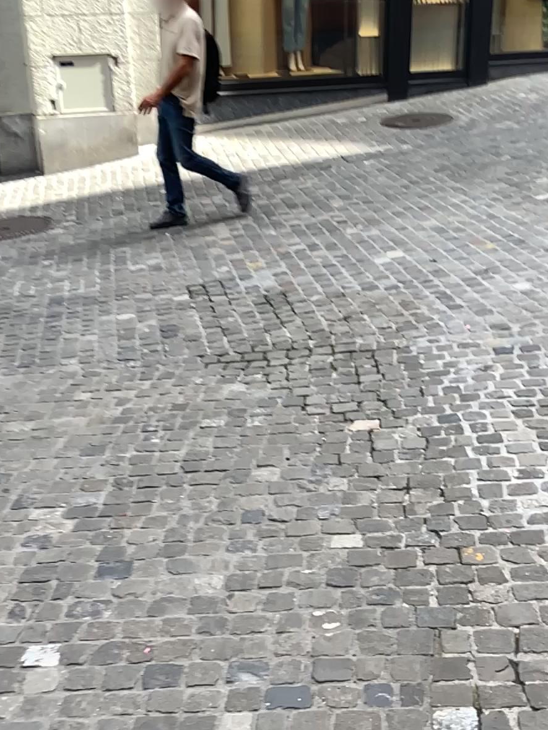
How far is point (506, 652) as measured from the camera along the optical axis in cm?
234

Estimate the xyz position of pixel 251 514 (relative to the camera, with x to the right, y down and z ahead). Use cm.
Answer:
(-7, 48, 318)

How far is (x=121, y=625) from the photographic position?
2.63 meters

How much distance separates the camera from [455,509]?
3076mm

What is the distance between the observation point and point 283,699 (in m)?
2.26

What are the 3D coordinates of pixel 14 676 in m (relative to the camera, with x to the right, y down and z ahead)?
(-0.65, 0.78, 2.45)

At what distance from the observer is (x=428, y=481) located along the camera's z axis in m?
3.28

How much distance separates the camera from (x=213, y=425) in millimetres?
3963

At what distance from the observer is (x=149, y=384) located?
178 inches

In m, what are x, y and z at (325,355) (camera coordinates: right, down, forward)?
(0.24, -0.04, 4.65)

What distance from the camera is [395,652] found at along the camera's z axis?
2390mm

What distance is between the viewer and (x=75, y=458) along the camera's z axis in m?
3.78
